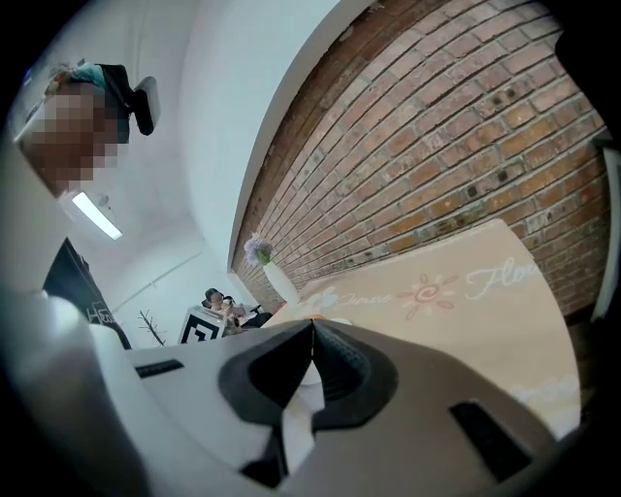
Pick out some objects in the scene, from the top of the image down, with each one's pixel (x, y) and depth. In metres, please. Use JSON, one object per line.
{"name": "purple flower", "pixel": [257, 249], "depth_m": 0.574}
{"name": "white vase", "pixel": [275, 275], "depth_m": 0.608}

